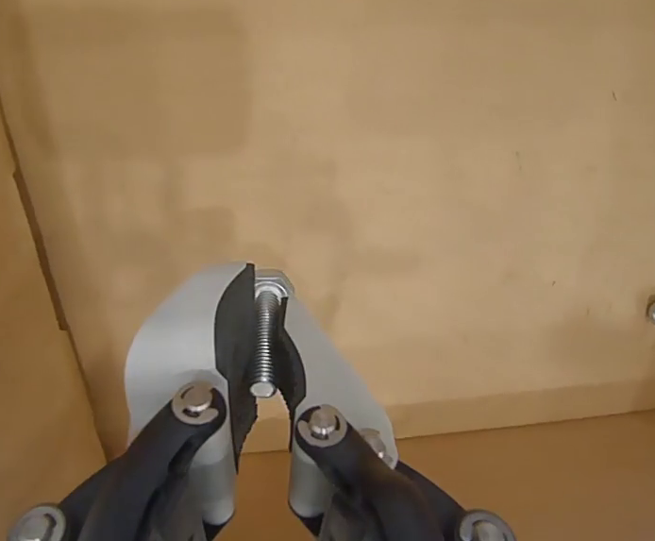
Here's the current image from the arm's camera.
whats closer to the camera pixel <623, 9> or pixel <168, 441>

Pixel <168, 441>.

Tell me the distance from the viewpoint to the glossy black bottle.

No glossy black bottle in this image.

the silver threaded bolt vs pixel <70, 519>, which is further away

The silver threaded bolt.

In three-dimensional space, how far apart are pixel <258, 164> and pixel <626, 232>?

14.1 centimetres.

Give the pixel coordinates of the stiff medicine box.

Not in the image.

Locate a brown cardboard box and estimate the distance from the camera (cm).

<390, 84>, 15.1 centimetres

